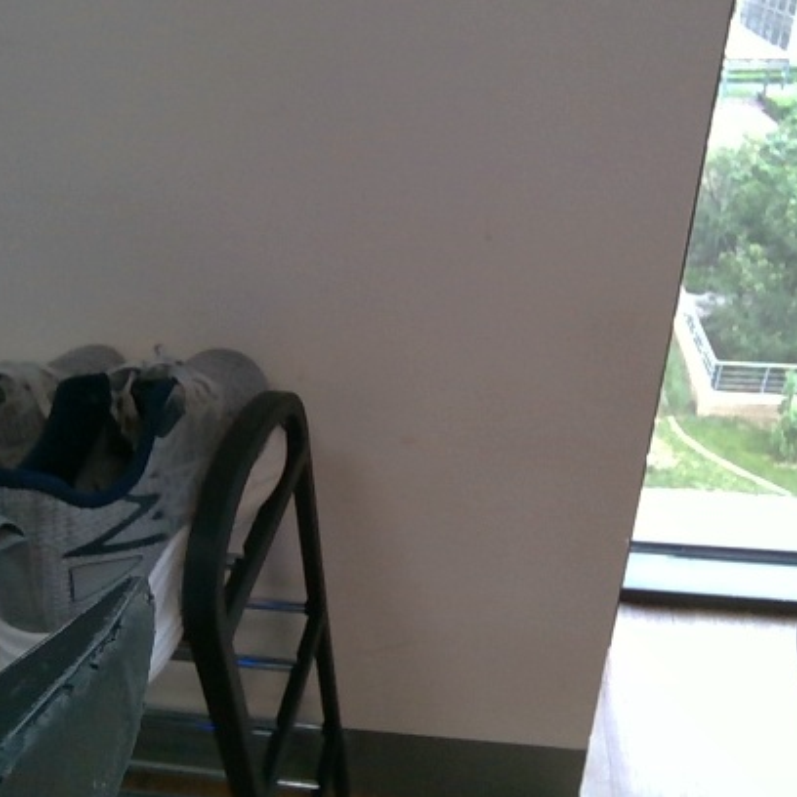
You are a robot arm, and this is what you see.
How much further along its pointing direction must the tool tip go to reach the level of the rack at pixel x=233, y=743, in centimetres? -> 17.9 cm
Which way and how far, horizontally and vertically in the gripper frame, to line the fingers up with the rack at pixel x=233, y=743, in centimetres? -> Left by 9.8 cm, then down by 25.6 cm
